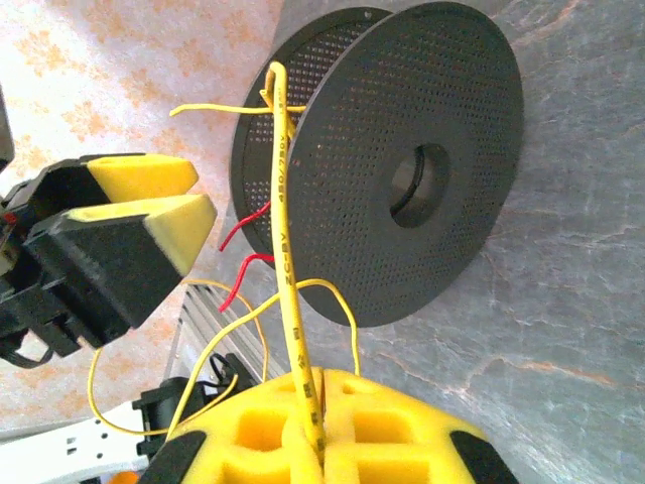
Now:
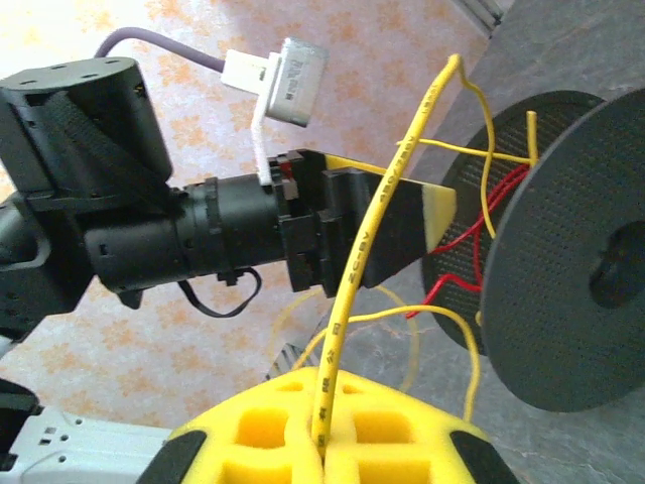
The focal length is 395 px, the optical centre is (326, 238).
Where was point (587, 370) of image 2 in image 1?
[411, 277]
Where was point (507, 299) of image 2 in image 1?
[314, 252]
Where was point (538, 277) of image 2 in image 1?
[339, 222]
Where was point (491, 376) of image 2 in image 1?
hidden
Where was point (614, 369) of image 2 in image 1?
[435, 267]
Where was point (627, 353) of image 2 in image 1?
[443, 251]
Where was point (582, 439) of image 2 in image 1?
[429, 319]
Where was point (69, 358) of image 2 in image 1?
out of view
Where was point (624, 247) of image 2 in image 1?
[421, 163]
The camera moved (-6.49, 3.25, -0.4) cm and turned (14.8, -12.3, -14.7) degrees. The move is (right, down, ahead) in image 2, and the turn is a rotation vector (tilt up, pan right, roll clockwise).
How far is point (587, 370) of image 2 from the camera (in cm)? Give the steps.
Match in image 1: (411, 277)
Lens distortion: small
Without the rotation = (411, 277) rotated by (-14.8, 12.3, 14.7) degrees = (486, 428)
Disparity in x = 486 - 587 = -101 px
Pixels from centre = 486 - 326 = 160 px
Depth = (focal length * move right - pixels from centre * move ahead) / disparity = (395 * (-6.49) - 160 * (-0.4)) / (-101) = (-2563.55 - (-64)) / (-101) = -2499.55 / (-101) = 24.7 cm
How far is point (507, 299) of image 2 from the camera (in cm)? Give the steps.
Match in image 1: (314, 252)
Lens distortion: small
Without the rotation = (314, 252) rotated by (-14.8, 12.3, 14.7) degrees = (383, 365)
Disparity in x = 383 - 507 = -124 px
Pixels from centre = 383 - 326 = 57 px
Depth = (focal length * move right - pixels from centre * move ahead) / disparity = (395 * (-6.49) - 57 * (-0.4)) / (-124) = (-2563.55 - (-22.8)) / (-124) = -2540.75 / (-124) = 20.5 cm
